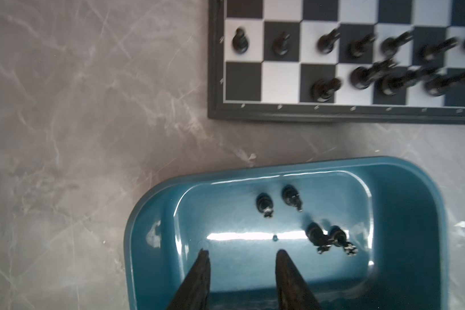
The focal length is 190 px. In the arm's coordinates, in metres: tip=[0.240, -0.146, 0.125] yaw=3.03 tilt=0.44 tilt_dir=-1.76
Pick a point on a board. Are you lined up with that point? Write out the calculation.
Board: at (260, 85)
Spot straight below the gripper: (237, 201)
Error right in the image ≈ 0.022 m
Error up in the image ≈ 0.109 m
Image right, in the arm's axes = (cos(yaw), sin(yaw)) = (cos(3.03), sin(3.03)) = (-0.994, 0.111)
Image up, in the arm's axes = (-sin(yaw), cos(yaw)) = (-0.111, -0.994)
Move = error right · image right + error up · image up = 0.022 · (-0.994, 0.111) + 0.109 · (-0.111, -0.994) = (-0.034, -0.106) m
Target = tip + move = (0.240, -0.146) + (-0.034, -0.106) = (0.206, -0.252) m
Distance to move = √((-0.034)² + (-0.106)²) = 0.111 m
Lined up (within 0.02 m)? 0.111 ≥ 0.02, so no
